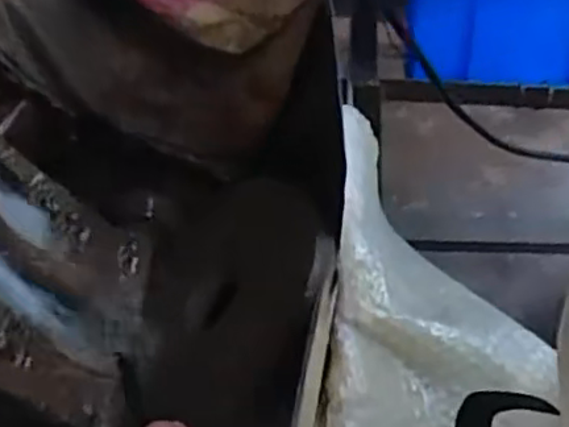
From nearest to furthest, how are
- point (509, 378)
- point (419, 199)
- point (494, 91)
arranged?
1. point (509, 378)
2. point (494, 91)
3. point (419, 199)

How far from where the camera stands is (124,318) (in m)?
0.574

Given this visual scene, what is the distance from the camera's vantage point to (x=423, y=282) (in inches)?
24.32

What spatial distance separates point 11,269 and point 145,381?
11.2 centimetres

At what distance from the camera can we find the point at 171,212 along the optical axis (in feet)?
2.001

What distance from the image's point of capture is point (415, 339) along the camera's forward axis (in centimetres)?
54.5

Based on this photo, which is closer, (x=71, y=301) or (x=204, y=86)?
(x=71, y=301)

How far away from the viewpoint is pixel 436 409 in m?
0.544

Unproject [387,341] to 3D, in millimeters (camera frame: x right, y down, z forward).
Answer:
(70, 87, 541)

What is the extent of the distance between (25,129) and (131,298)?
0.461 feet

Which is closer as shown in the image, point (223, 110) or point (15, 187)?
point (15, 187)

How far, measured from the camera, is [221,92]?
64.3 centimetres

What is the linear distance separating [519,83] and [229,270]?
0.398 meters

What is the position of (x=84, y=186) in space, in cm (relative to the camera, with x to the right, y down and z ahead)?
(-14.6, -2.0, 58.8)

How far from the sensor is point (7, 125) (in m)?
0.553

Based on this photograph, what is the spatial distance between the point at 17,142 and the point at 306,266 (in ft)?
0.728

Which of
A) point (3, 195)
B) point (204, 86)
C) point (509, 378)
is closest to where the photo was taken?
point (3, 195)

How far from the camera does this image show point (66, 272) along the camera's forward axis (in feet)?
1.743

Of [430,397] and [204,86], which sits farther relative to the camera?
[204,86]

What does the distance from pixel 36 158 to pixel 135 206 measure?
0.081 meters

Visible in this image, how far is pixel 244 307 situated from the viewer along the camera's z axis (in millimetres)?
523

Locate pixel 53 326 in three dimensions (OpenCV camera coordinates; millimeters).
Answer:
(-144, 70, 504)

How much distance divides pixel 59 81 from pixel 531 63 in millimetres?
430
